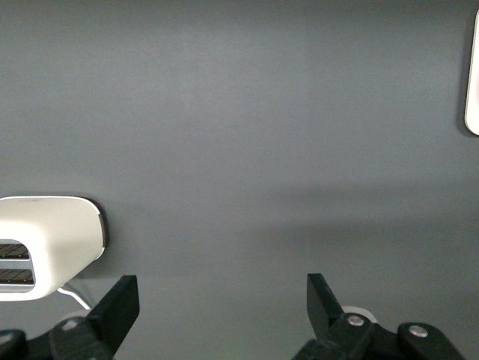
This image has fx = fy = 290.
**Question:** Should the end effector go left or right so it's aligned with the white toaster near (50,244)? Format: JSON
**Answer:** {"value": "left"}

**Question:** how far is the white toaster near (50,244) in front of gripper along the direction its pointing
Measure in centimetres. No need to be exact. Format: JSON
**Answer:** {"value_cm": 27}

